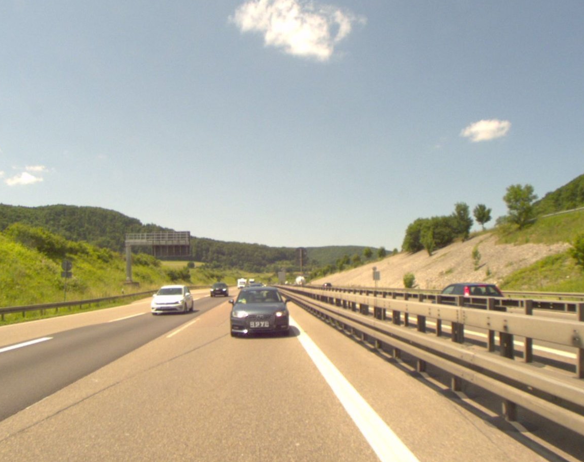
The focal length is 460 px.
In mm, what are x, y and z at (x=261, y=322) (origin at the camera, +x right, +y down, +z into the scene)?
(-967, 2660, 13143)

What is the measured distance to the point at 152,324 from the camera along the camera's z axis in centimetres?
1902

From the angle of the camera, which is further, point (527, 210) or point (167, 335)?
point (527, 210)

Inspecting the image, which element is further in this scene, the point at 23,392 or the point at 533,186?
the point at 533,186

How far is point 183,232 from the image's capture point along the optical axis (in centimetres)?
6473

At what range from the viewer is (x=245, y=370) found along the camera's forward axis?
27.8 ft

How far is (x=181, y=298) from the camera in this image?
934 inches

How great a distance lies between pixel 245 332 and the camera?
12.3 metres

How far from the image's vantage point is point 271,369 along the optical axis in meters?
8.39

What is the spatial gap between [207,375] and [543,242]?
53.6 meters

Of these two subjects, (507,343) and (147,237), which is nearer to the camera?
(507,343)

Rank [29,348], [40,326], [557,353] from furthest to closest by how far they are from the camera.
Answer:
[40,326]
[29,348]
[557,353]

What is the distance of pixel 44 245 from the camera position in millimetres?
48963

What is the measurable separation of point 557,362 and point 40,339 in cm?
1503

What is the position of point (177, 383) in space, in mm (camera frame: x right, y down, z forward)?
(-1995, 2590, 7494)

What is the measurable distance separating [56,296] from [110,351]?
88.5 ft

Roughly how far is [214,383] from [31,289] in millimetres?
31214

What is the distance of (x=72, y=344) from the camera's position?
12734mm

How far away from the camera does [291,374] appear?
8.01 metres

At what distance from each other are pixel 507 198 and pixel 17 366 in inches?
2673

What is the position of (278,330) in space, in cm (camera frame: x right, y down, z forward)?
(-48, 294, 1337)

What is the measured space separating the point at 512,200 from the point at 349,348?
62927 mm

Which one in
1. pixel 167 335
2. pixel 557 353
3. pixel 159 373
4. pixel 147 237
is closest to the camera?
pixel 557 353
